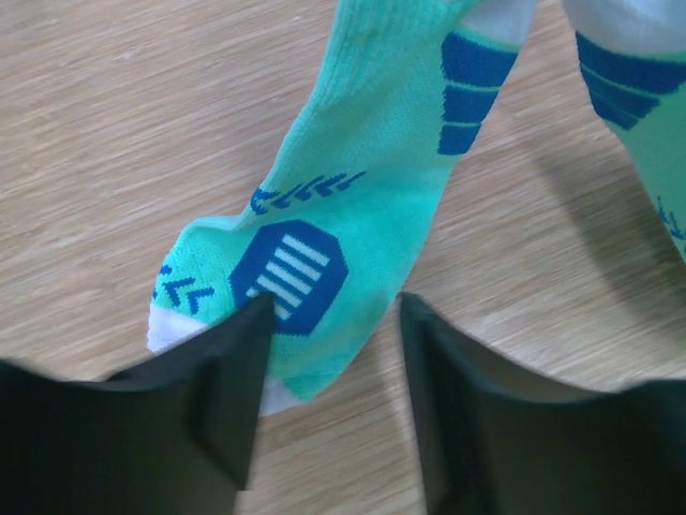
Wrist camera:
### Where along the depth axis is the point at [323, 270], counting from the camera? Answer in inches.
6.4

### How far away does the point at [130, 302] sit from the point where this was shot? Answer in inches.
7.9

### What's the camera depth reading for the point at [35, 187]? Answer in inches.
8.8

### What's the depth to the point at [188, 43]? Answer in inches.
9.7

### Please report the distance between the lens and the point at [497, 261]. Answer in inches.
7.7

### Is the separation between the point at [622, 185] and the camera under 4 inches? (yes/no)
no

